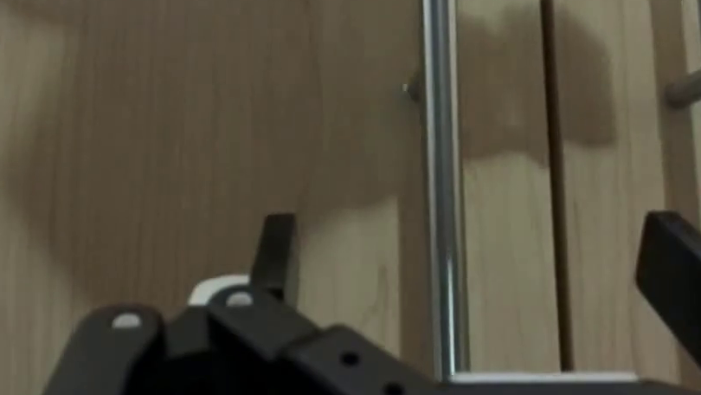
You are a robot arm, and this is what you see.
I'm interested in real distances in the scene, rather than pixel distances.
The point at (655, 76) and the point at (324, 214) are 118 millimeters apart.
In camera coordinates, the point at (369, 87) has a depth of 204 millimeters.
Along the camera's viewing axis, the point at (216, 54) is 202 millimeters out.
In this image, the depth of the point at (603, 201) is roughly 201 millimeters.
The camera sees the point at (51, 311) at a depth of 189 millimeters.
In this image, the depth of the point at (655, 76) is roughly 208 millimeters.
